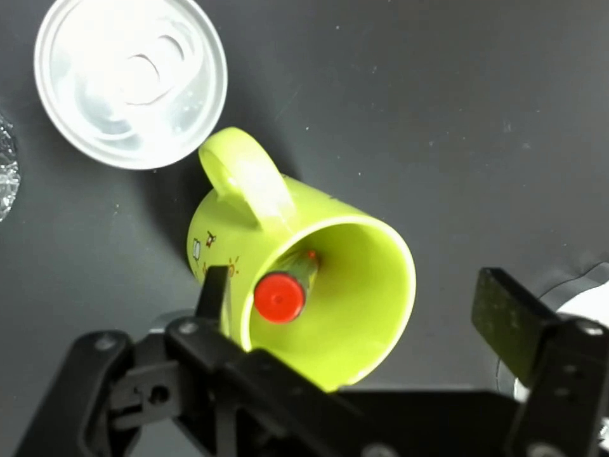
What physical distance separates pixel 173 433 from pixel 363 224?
203 millimetres

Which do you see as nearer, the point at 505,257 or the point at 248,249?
the point at 248,249

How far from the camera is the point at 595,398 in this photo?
0.293 ft

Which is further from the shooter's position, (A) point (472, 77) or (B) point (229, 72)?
(A) point (472, 77)

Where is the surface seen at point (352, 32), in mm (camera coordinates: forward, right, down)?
(268, 27, -112)

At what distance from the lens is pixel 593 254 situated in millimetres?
452

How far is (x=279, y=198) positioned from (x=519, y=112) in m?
0.243

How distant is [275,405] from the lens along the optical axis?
8.3 centimetres

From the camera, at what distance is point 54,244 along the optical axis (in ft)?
0.743

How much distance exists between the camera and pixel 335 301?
25.3 cm

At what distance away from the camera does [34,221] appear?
0.718 feet

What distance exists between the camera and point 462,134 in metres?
0.330

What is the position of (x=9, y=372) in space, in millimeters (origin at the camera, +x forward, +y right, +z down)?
(237, -157, 77)

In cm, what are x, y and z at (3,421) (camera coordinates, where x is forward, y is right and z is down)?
(24.4, -16.5, 10.6)

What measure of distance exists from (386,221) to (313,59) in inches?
4.76

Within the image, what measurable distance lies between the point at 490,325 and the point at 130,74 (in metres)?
0.134

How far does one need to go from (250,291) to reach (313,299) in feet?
0.315

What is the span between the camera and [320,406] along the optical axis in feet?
0.269

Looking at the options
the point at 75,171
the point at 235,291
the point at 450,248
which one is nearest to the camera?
the point at 235,291

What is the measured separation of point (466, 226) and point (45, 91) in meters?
0.312

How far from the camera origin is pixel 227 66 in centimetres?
24.2

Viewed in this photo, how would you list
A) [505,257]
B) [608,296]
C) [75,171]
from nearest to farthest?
[75,171] < [505,257] < [608,296]
